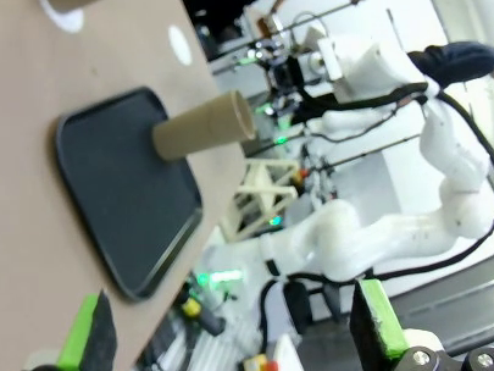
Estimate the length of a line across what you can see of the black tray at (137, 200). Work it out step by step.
True size ≈ 26.0 cm
Opposite edges: (97, 105), (168, 269)
Size in the image = √((168 - 97)² + (269 - 105)²) = 179 px
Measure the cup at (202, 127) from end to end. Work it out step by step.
True size ≈ 17.3 cm
Opposite edges: (153, 144), (251, 111)
Size in the image = √((251 - 153)² + (144 - 111)²) = 103 px
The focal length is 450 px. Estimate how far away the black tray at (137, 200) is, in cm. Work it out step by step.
Distance = focal length · true size / size in the image = 450 · 26.0 / 179 = 65.4 cm
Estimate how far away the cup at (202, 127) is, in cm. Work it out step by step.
Distance = focal length · true size / size in the image = 450 · 17.3 / 103 = 75.6 cm
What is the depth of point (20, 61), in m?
0.502
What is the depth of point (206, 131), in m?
0.710
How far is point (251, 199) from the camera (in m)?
2.438
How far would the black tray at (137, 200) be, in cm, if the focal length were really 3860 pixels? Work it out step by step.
Distance = focal length · true size / size in the image = 3860 · 26.0 / 179 = 560.7 cm
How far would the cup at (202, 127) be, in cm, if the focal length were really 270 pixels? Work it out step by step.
Distance = focal length · true size / size in the image = 270 · 17.3 / 103 = 45.3 cm
